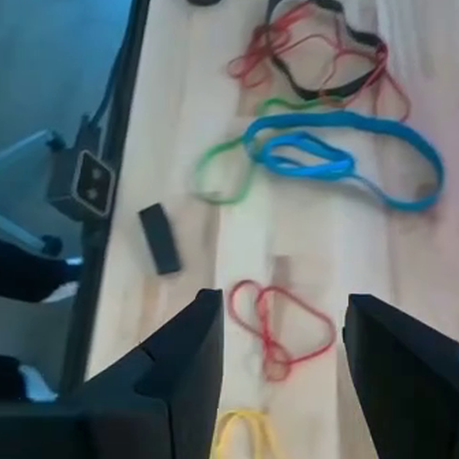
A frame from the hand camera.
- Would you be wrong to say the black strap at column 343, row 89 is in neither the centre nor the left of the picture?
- no
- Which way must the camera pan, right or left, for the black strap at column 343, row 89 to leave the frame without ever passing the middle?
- left
